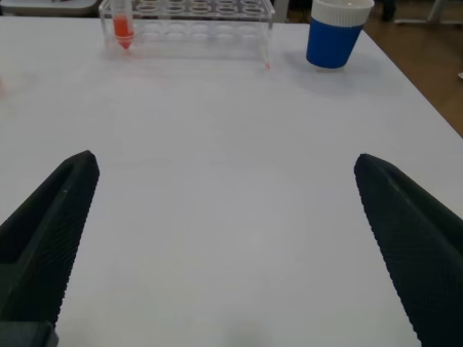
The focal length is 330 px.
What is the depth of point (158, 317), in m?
0.225
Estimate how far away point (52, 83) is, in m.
0.445
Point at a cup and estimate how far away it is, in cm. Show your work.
Location: (342, 8)
Opposite edges: (310, 26), (358, 32)
Apparent size = sqrt((358 - 310)^2 + (32 - 26)^2) = 48 px
True size ≈ 6.2 cm
Depth = focal length * true size / apparent size = 330 * 6.2 / 48 = 42.6 cm
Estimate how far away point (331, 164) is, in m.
0.338
